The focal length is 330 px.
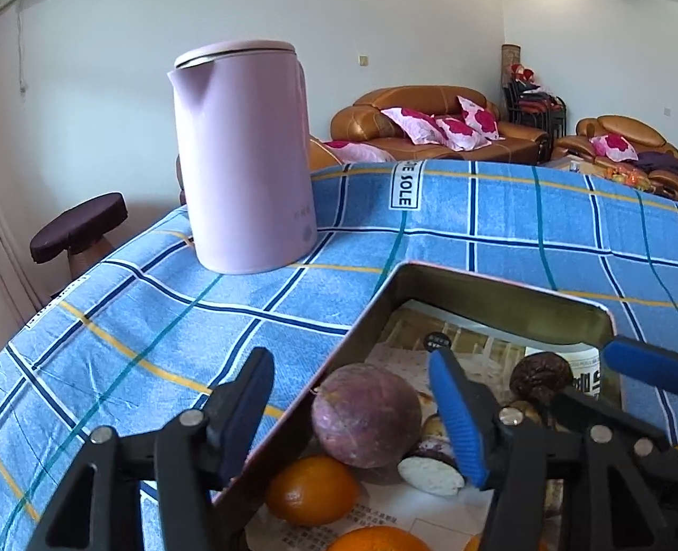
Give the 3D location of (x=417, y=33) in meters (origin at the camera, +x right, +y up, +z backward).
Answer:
(0.722, 2.283, -2.381)

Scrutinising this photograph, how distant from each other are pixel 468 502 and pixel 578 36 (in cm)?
459.6

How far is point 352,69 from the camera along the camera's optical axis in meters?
2.223

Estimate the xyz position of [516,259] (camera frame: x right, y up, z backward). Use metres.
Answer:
(0.176, 0.016, -0.287)

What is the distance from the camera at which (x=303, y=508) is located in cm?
10.8

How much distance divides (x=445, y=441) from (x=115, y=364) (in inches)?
9.25

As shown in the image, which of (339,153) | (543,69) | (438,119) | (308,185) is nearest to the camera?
(308,185)

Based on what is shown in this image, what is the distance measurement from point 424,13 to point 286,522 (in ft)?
11.627

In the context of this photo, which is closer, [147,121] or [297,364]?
[297,364]

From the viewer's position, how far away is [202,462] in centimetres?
6.3

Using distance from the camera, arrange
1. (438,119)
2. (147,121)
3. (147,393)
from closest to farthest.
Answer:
(147,393)
(147,121)
(438,119)

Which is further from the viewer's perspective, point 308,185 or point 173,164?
point 173,164

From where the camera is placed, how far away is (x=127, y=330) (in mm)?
232

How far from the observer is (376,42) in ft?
7.273

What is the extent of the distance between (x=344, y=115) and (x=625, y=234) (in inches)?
91.06

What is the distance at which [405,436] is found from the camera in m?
0.118

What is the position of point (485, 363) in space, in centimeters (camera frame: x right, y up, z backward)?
(9.4, -5.7, -18.9)

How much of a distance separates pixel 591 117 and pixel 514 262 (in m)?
4.156

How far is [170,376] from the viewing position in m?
0.203

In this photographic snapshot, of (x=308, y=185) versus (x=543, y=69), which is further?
(x=543, y=69)

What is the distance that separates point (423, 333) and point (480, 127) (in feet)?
9.447

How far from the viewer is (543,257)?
285 millimetres

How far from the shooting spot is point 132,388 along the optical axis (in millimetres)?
190
